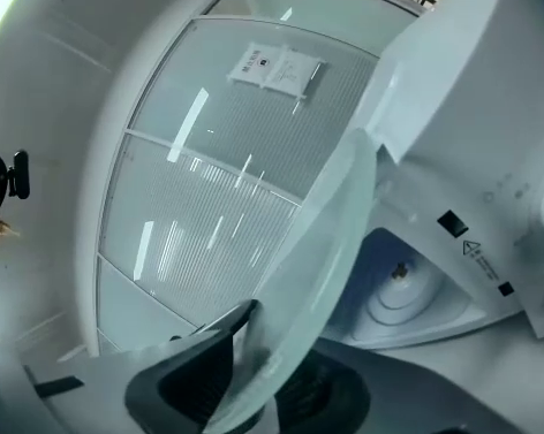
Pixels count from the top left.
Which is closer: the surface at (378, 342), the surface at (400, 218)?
The surface at (400, 218)

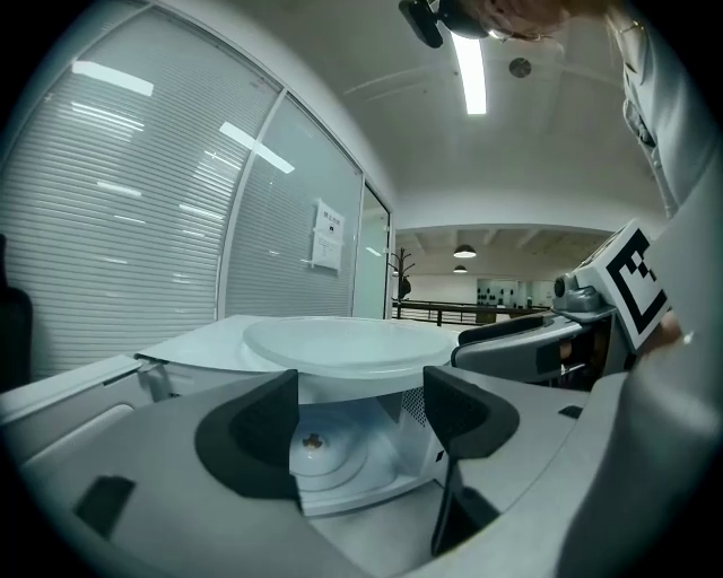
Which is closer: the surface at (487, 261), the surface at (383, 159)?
The surface at (383, 159)

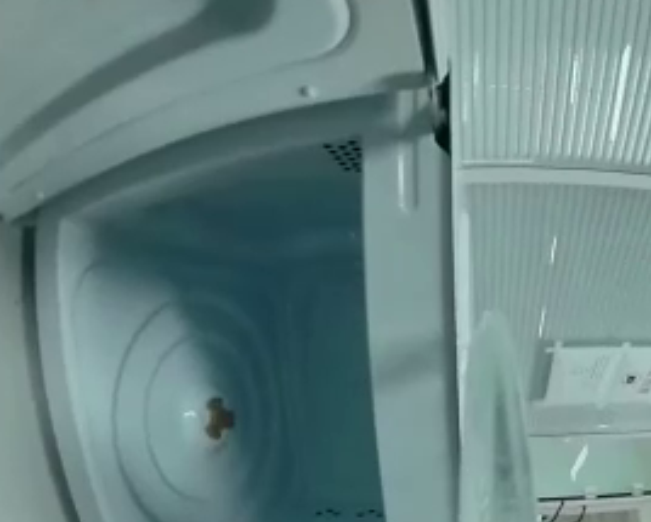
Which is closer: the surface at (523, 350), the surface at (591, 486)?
The surface at (523, 350)

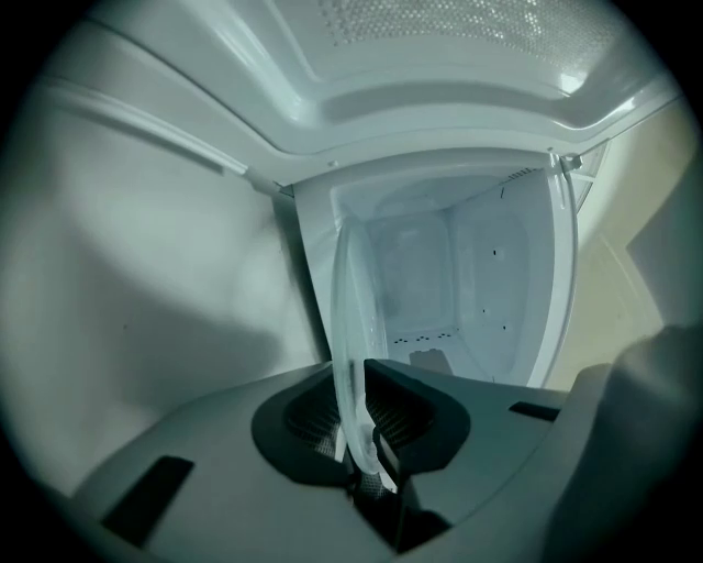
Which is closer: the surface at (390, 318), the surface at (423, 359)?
The surface at (423, 359)

